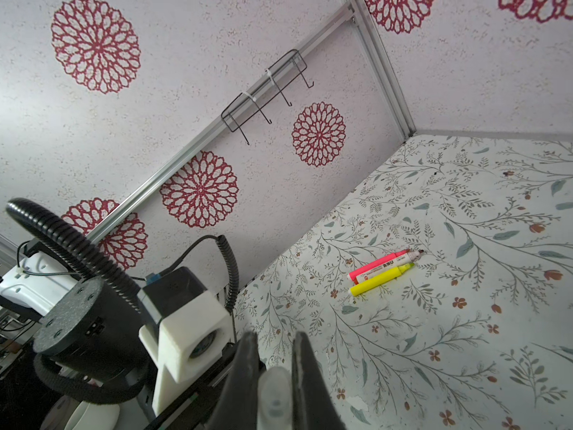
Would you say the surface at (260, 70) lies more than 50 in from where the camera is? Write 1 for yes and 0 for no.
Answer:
0
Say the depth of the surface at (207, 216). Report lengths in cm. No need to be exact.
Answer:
roughly 68 cm
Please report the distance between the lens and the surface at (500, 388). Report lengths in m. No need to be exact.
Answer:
roughly 0.28 m
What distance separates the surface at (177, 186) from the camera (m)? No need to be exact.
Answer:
roughly 0.63 m
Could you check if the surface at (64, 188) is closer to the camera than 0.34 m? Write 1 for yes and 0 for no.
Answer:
0
